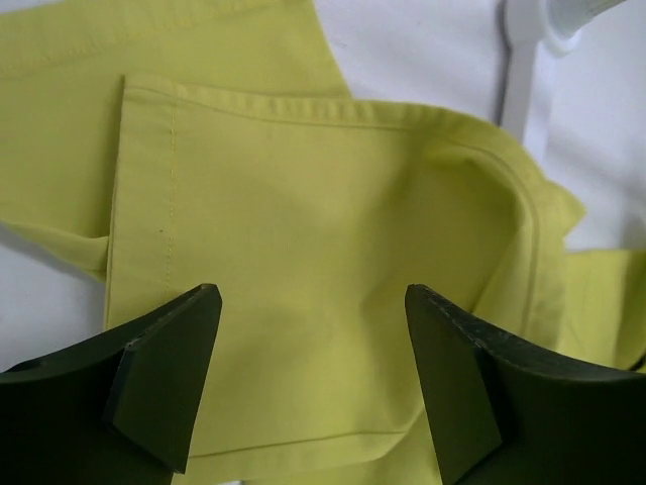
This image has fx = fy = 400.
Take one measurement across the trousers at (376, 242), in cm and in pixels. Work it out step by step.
Real size ≈ 19.7 cm
Edges: (37, 242), (563, 242)
Size in pixels = 563 - 37 = 526 px
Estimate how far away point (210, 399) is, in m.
0.173
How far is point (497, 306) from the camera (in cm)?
15.7
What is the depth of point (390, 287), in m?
0.210
